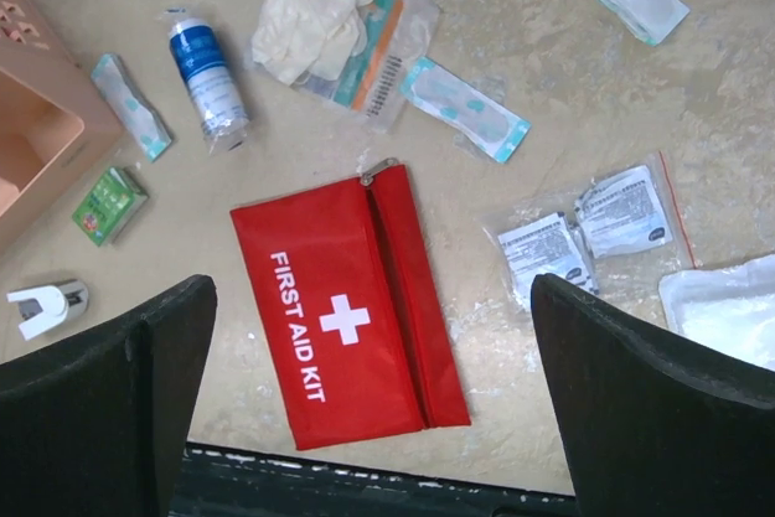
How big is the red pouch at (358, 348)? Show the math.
Actual size ≈ 18.4 cm
Edge pixels: (318, 189), (381, 436)
Size in the image = sqrt((381 - 318)^2 + (436 - 189)^2) = 255 px
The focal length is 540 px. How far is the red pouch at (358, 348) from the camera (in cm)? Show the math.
Depth = focal length * actual size / size in the image = 540 * 18.4 / 255 = 39.0 cm
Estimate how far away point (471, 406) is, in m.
0.388
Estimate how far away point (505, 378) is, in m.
0.380
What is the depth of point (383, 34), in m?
0.373
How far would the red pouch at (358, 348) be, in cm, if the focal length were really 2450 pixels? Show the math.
Depth = focal length * actual size / size in the image = 2450 * 18.4 / 255 = 176.8 cm
